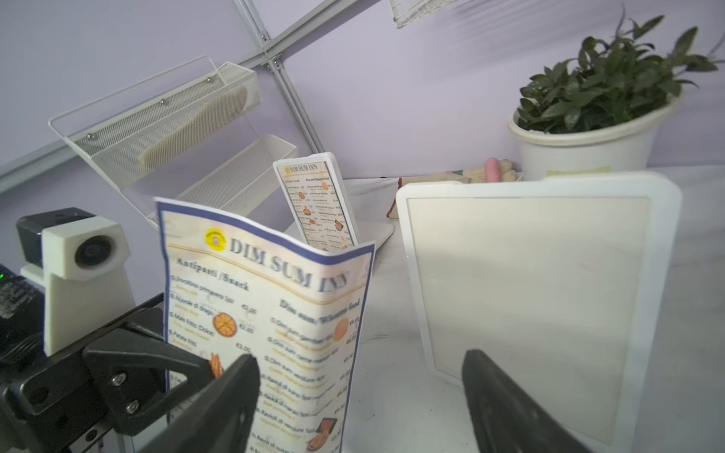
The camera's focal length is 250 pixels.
Prompt: Should the TCP slide left or right to align with the white board at pixel (x=537, y=263)?
Response: right

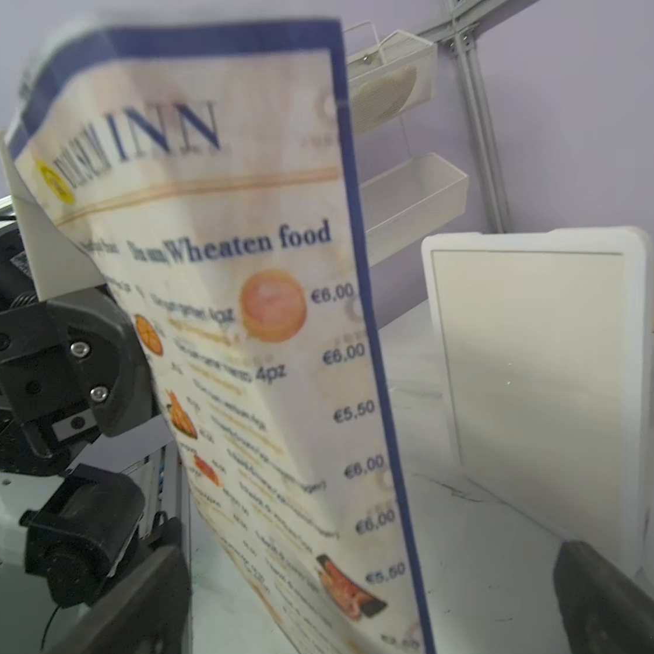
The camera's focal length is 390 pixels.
Prompt: Should the TCP slide left or right to align with the menu?
Response: left

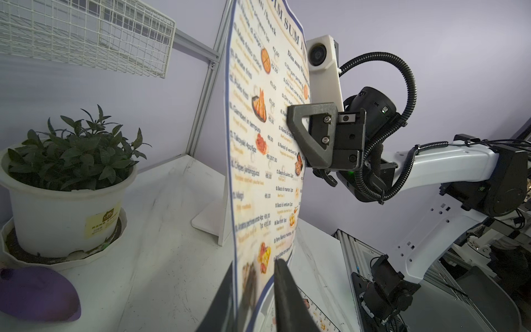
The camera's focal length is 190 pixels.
Prompt: Should the TCP slide left or right to align with the potted plant?
Response: left

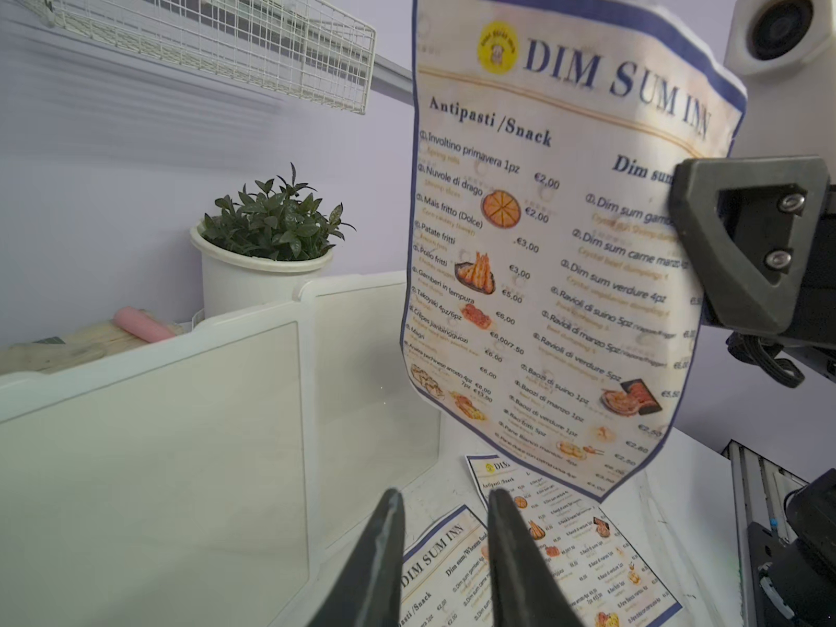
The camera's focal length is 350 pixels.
Prompt: Should the TCP slide left or right to align with the potted plant?
Response: left

